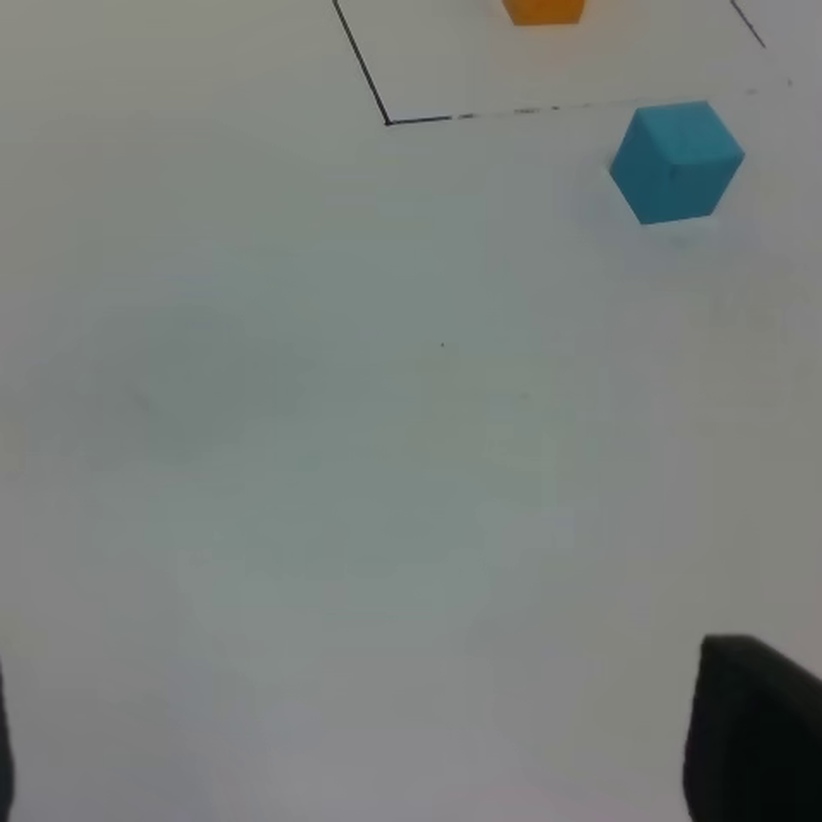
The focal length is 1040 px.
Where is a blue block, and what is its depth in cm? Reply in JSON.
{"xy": [677, 161], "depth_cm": 47.2}
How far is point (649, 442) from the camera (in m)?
0.431
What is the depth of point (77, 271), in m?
0.449
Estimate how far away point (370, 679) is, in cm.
36.0
